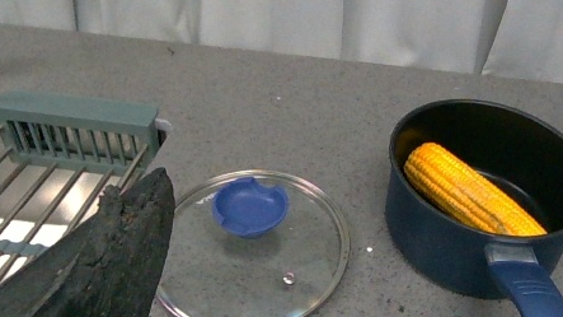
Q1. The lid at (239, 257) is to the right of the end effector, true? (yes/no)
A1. No

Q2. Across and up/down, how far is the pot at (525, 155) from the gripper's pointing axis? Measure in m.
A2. Shift 0.177 m to the right and 0.231 m down.

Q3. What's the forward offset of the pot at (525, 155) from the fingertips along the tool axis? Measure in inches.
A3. The pot at (525, 155): 12.5 in.

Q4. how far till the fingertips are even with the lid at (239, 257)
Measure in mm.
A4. About 223 mm along the axis.

